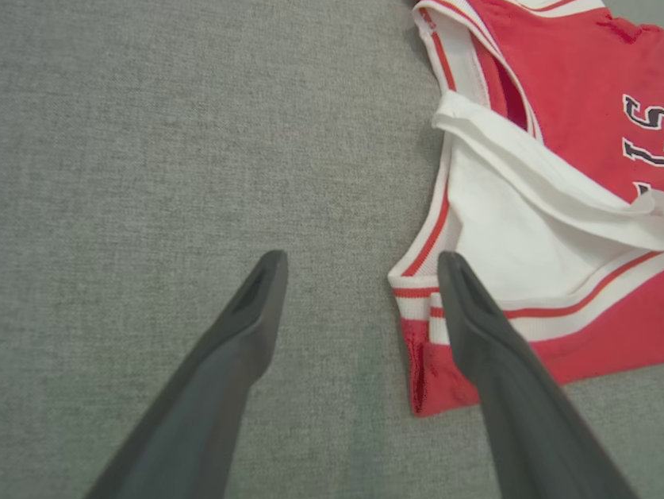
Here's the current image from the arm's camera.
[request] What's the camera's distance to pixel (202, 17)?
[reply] Roughly 17.6cm.
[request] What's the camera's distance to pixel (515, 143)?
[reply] Roughly 16.0cm.
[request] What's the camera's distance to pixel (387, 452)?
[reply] Roughly 13.8cm.
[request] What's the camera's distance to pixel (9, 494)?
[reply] Roughly 10.9cm.
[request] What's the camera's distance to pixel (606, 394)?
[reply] Roughly 16.8cm.
